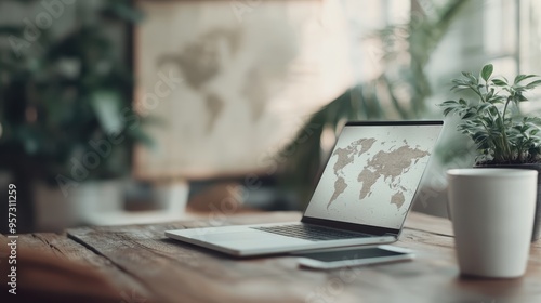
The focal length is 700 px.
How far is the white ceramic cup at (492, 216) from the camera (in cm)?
92.0
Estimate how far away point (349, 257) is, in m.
1.05
